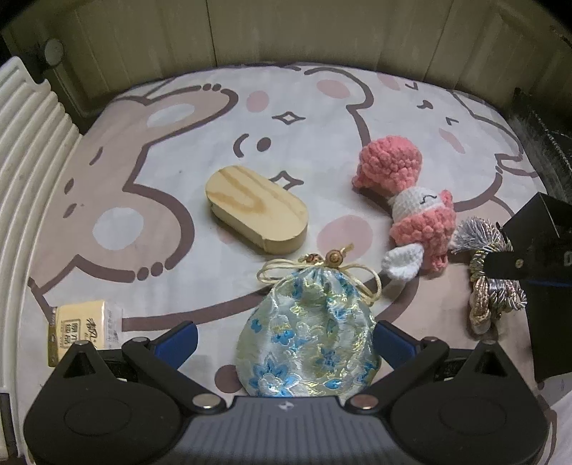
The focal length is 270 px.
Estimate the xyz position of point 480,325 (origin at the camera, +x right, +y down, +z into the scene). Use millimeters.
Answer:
(159, 52, 171)

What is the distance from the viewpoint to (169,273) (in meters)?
0.200

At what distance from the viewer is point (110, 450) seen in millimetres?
36

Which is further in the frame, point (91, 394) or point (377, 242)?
point (377, 242)

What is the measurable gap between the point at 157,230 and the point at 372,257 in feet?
0.604

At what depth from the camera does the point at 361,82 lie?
30.9cm

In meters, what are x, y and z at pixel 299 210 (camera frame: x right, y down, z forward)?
(0.010, -0.038, 0.197)

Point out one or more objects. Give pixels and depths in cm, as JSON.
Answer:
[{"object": "blue-flowered brocade pouch", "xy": [307, 336], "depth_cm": 15.1}, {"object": "small yellow packet", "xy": [80, 326], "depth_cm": 15.5}, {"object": "oval wooden block", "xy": [256, 209], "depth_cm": 19.7}]

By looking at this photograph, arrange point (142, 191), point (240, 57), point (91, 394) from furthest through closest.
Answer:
point (240, 57)
point (142, 191)
point (91, 394)

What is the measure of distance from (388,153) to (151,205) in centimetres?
21.3

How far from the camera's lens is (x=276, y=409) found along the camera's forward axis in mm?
59

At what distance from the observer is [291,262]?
0.186 meters

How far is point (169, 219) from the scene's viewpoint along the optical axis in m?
0.219

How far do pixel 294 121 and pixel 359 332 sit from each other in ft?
0.779

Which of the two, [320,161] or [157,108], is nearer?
[320,161]

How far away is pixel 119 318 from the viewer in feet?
0.590

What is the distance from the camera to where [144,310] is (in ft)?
0.616

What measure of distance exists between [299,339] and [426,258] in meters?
0.118
